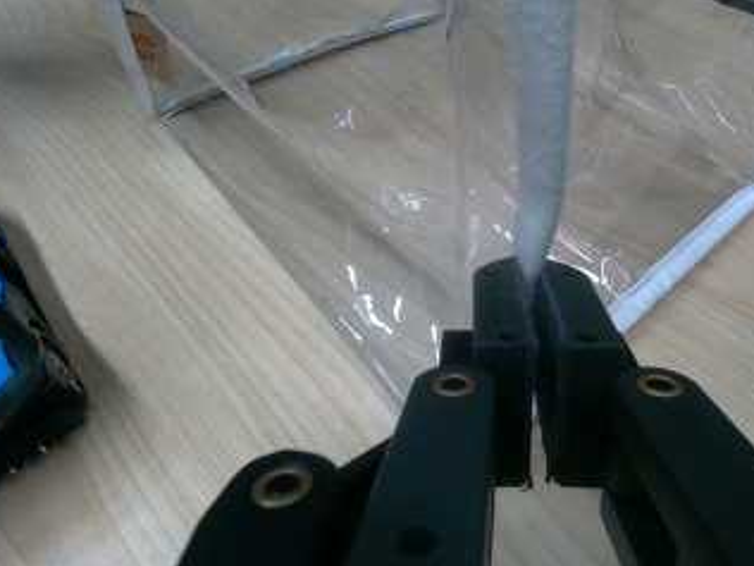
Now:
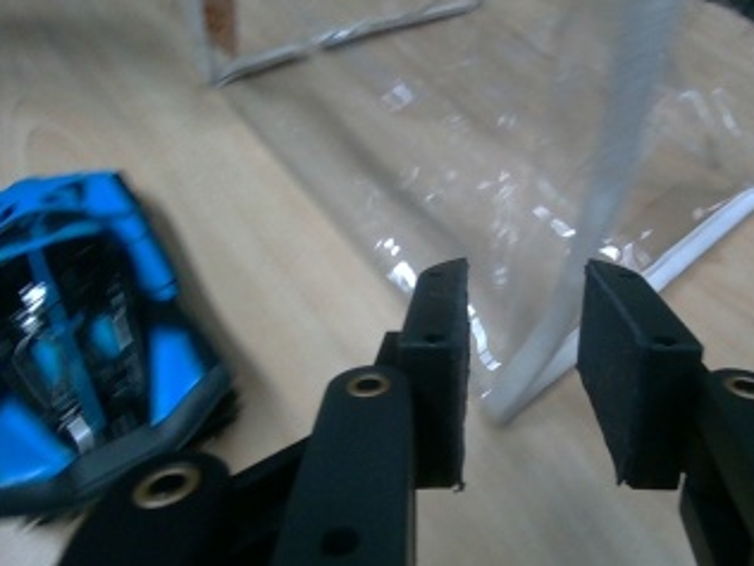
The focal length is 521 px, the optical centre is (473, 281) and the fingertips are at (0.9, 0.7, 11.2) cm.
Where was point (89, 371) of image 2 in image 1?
out of view
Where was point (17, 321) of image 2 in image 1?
out of view
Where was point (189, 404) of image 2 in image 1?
out of view
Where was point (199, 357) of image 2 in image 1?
[9, 360]
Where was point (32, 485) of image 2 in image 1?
out of view
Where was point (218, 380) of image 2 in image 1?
[27, 378]
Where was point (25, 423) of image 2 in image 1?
out of view
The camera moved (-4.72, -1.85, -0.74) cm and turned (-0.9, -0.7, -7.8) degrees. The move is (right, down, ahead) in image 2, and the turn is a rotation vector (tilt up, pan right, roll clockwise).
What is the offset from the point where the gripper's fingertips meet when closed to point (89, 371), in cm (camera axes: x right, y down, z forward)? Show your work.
In image 1: out of view, so can't triangulate
Depth ~ 14.7 cm
Right of the camera ~ -11.0 cm
Down from the camera ~ 2.6 cm
From the fingertips = (right, down, depth) - fingertips = (-11.0, 2.6, 14.7) - (0.9, 0.7, 11.2) = (-11.9, 1.9, 3.5) cm
Between the fingers? no
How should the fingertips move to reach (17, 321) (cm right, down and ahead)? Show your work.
In image 1: out of view, so can't triangulate
Depth ~ 15.2 cm
Right of the camera ~ -13.5 cm
Down from the camera ~ 1.2 cm
From the fingertips = (right, down, depth) - fingertips = (-13.5, 1.2, 15.2) - (0.9, 0.7, 11.2) = (-14.4, 0.5, 4.0) cm
Between the fingers? no
